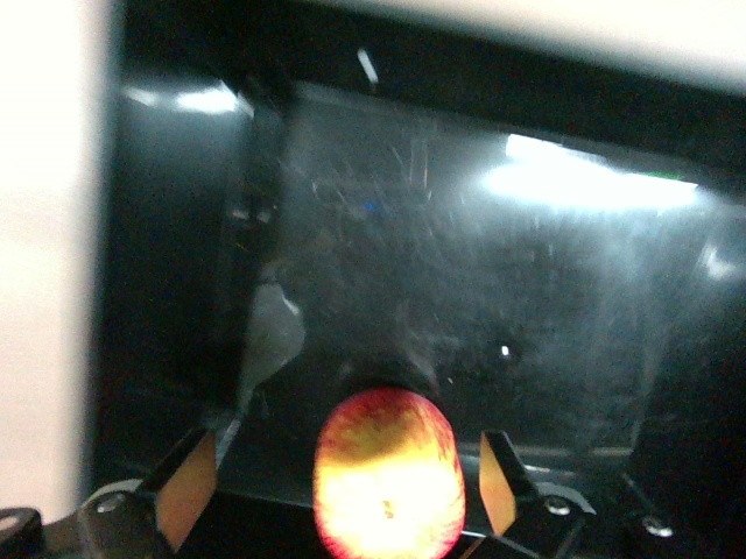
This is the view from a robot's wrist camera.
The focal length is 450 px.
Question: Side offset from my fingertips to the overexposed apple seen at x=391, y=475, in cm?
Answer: Roughly 1.6 centimetres right for the overexposed apple seen at x=391, y=475.

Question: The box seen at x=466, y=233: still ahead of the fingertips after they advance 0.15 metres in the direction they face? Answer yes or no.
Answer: No

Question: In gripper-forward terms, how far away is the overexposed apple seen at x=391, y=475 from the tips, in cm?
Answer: The overexposed apple seen at x=391, y=475: 1.0 centimetres.

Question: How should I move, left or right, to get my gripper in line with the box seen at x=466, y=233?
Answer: For the box seen at x=466, y=233, it's right.

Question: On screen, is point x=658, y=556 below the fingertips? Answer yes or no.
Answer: Yes.

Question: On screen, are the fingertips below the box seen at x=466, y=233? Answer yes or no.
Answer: Yes.

